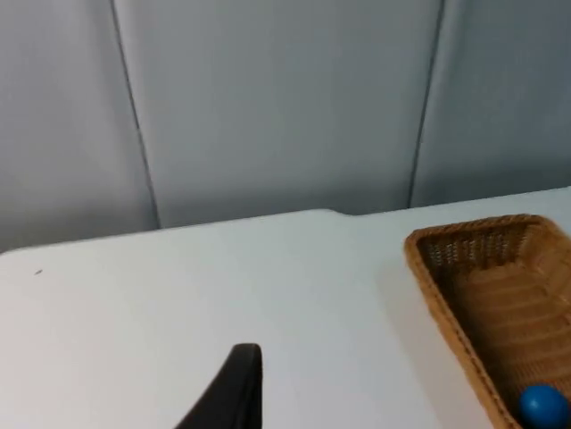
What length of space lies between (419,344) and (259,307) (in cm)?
19.6

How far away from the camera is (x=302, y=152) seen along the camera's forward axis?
792mm

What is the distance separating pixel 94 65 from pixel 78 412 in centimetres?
39.7

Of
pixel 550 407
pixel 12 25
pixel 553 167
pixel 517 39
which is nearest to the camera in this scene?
pixel 550 407

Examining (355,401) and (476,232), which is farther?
(476,232)

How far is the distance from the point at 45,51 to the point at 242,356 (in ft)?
2.12

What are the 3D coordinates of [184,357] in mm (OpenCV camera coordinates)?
(-118, 151, 620)

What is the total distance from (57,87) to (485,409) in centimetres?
59.8

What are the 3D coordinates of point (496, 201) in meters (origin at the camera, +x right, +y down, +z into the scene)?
(0.310, -0.034, 0.823)

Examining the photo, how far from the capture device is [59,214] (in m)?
0.80

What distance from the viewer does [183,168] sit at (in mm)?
782

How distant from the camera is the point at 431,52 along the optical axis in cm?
71.3

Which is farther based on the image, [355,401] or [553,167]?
[553,167]

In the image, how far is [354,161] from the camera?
0.81 meters

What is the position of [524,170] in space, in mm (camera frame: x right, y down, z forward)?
(359, -83, 842)

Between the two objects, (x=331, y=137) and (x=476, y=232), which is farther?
(x=331, y=137)

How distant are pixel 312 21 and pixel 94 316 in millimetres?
449

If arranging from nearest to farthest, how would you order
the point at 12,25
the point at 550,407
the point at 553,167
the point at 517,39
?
the point at 550,407
the point at 12,25
the point at 517,39
the point at 553,167

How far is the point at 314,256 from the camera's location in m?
0.75

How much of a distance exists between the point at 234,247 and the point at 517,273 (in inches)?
14.68

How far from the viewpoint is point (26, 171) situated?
29.40 inches

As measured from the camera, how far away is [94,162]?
756 millimetres

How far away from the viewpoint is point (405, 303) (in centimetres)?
66.7
